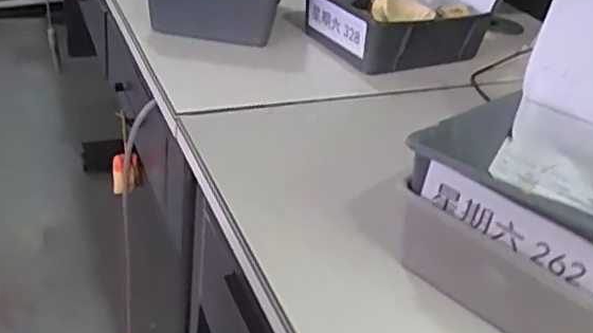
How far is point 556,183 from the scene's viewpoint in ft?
1.613

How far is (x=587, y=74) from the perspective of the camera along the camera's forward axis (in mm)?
469

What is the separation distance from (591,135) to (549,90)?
45 mm

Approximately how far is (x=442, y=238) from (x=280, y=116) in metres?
0.238

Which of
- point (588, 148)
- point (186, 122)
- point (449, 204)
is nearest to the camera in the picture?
point (449, 204)

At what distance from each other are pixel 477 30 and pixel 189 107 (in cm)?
35.2

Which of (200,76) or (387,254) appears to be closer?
(387,254)

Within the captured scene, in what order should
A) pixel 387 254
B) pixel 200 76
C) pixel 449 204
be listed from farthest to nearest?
pixel 200 76
pixel 387 254
pixel 449 204

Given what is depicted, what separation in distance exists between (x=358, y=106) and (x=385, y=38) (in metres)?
0.091

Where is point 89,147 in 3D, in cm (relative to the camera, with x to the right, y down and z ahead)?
(-58.6, -5.4, 180.0)

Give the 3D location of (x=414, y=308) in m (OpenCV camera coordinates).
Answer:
(0.074, 0.089, 0.404)

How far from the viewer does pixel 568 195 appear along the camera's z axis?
48.8 cm

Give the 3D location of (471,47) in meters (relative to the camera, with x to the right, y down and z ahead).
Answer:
(0.202, -0.138, 0.730)

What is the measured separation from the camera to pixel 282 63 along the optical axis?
0.675 metres

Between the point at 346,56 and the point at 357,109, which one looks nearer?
the point at 357,109

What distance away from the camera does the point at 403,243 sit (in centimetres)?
41.8

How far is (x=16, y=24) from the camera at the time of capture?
2.235 m

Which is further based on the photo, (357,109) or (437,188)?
(357,109)

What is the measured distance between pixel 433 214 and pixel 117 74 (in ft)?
2.206

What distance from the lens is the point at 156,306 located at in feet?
4.255

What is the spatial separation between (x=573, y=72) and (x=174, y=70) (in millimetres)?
363

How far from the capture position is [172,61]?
64.2cm

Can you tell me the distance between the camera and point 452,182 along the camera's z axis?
0.377m
